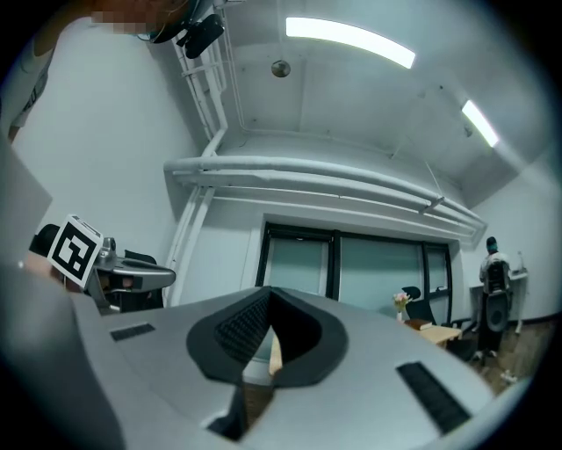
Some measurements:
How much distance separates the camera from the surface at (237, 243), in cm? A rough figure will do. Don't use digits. One hundred thirty-one centimetres
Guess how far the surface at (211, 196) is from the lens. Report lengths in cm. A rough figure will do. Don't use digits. One hundred thirty-two centimetres
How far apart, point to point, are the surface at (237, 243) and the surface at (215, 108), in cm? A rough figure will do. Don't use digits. One hundred forty-nine centimetres
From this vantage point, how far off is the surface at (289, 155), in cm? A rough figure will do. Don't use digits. One hundred sixty-one centimetres
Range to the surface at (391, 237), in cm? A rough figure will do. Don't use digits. One hundred sixty-one centimetres
